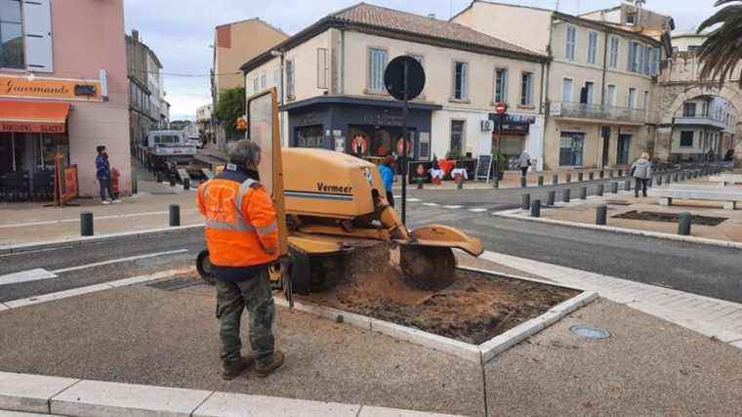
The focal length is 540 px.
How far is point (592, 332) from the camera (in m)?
4.549
